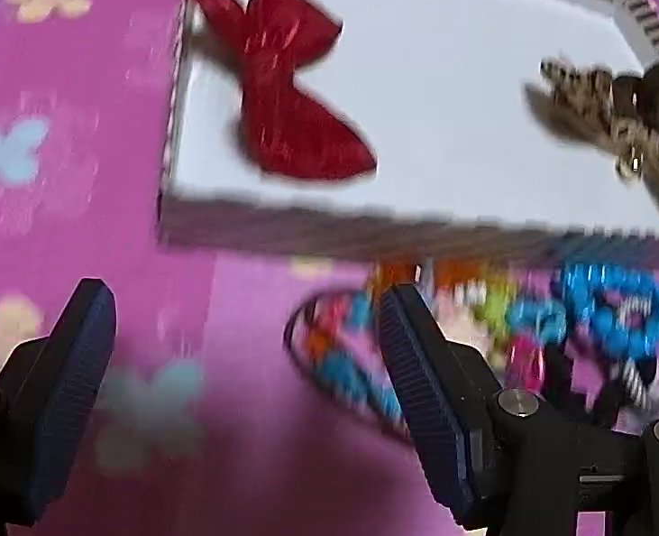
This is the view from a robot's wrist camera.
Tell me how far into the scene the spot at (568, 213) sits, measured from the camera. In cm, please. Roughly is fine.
The distance from the camera to the spot at (568, 213) is 25 cm.
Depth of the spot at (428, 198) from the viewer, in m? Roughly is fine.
In camera coordinates, the spot at (428, 198) has a depth of 0.23 m.
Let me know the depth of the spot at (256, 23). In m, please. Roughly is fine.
The spot at (256, 23) appears at a camera distance of 0.22 m.
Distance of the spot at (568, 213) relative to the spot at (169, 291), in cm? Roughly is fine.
The distance from the spot at (169, 291) to the spot at (568, 213) is 19 cm.
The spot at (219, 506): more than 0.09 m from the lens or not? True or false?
True.
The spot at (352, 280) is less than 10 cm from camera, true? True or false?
False.
